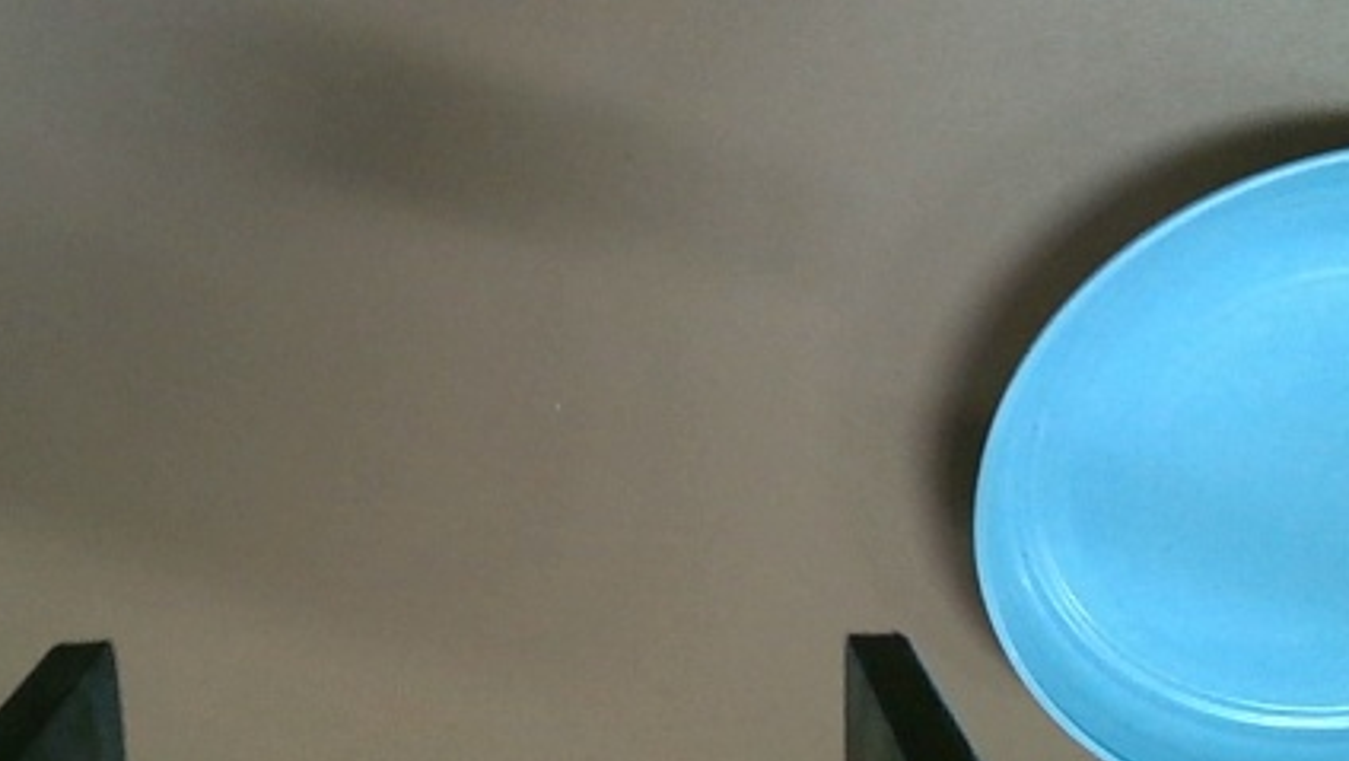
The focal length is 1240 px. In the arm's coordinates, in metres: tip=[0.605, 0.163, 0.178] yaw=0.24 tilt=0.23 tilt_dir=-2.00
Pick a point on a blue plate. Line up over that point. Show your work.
Blue plate: pixel (1325, 488)
Where the gripper would land: (617, 230)
Offset right in the image ≈ 0.191 m
Offset up in the image ≈ -0.065 m
Image right, in the arm's axes = (cos(yaw), sin(yaw)) = (cos(0.24), sin(0.24)) = (0.971, 0.238)
Image up, in the arm's axes = (-sin(yaw), cos(yaw)) = (-0.238, 0.971)
Move = offset right × image right + offset up × image up = 0.191 × (0.971, 0.238) + (-0.065) × (-0.238, 0.971) = (0.201, -0.018) m
Target = tip + move = (0.605, 0.163) + (0.201, -0.018) = (0.806, 0.145) m
Length of the move = √(0.201² + (-0.018)²) = 0.202 m
Lined up before moving (within 0.02 m)? 0.202 ≥ 0.02, so no
